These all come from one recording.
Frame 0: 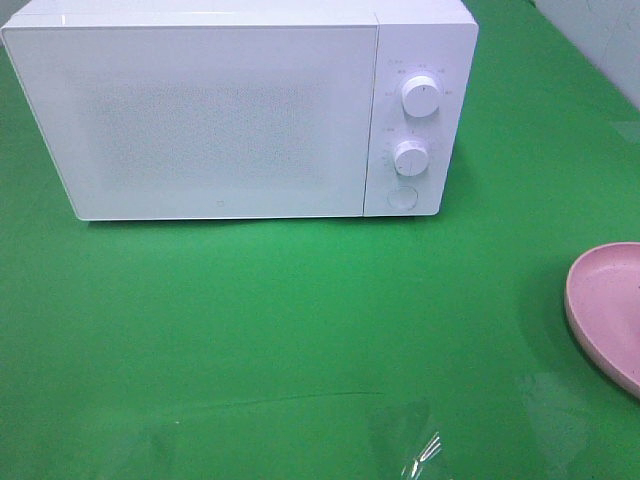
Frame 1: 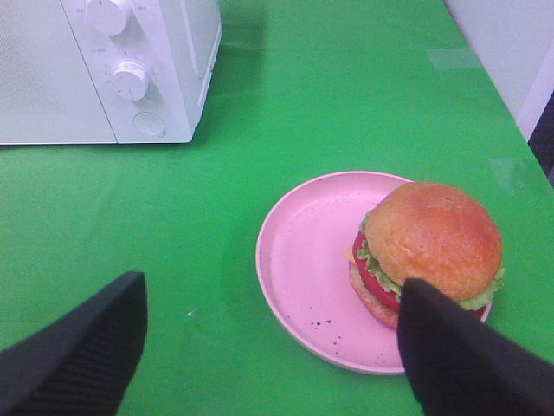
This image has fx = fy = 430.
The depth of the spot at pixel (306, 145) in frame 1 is 53.3 cm.
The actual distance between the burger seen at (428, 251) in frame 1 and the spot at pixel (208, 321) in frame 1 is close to 19.8 cm.
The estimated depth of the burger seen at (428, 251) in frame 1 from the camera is 30.8 cm.
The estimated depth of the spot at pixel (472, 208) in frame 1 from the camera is 31.7 cm.
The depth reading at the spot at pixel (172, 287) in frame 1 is 40.8 cm.
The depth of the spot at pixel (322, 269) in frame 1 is 40.7 cm.
